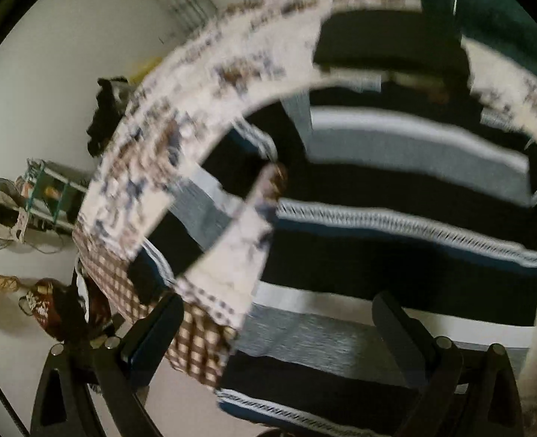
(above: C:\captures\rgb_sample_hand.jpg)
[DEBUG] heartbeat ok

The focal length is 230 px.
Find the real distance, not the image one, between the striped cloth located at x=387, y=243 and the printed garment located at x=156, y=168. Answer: 0.47 meters
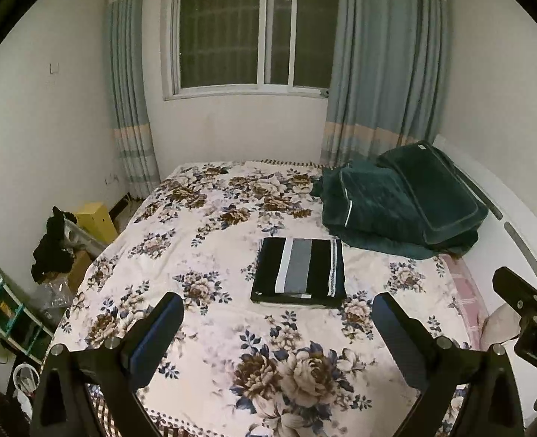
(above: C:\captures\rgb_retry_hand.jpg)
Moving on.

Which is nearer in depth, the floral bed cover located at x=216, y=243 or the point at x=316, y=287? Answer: the point at x=316, y=287
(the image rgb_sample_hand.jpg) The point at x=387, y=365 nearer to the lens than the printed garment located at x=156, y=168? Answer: yes
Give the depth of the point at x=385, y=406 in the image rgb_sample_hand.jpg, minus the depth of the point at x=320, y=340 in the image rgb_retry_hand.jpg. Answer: -0.46 meters
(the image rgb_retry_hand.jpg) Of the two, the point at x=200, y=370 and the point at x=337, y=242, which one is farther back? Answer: the point at x=337, y=242
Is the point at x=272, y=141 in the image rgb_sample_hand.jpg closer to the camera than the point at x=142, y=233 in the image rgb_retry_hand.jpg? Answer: yes
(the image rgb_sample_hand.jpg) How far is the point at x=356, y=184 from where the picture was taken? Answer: 0.28 meters
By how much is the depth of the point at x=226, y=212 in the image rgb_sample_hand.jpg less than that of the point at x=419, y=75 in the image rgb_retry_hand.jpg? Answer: 0.74 meters
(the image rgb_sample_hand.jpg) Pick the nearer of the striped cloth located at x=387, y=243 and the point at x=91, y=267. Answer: the striped cloth located at x=387, y=243
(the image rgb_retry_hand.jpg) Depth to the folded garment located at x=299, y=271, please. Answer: 0.71 meters
